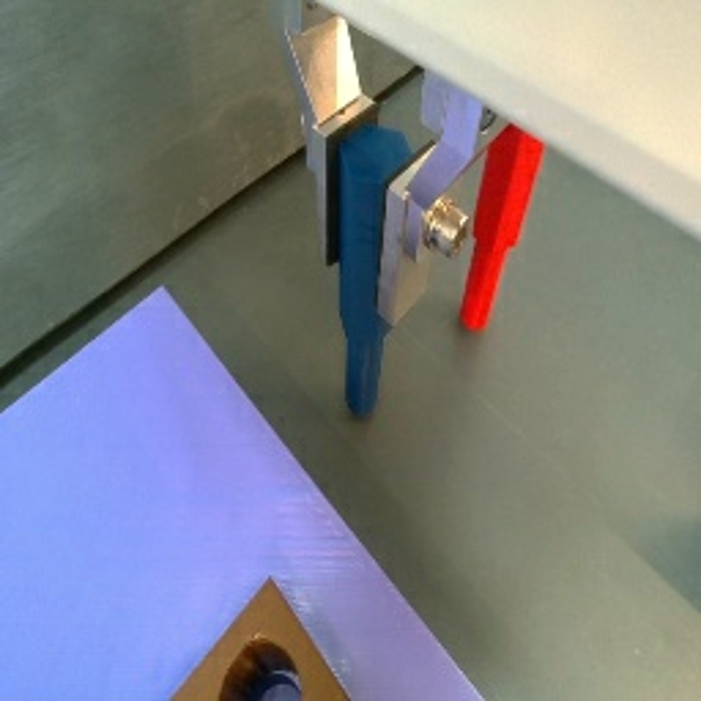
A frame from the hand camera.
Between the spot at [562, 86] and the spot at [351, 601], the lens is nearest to the spot at [562, 86].
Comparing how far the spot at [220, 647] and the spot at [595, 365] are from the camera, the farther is the spot at [595, 365].
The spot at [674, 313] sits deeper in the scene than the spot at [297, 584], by 11 centimetres.
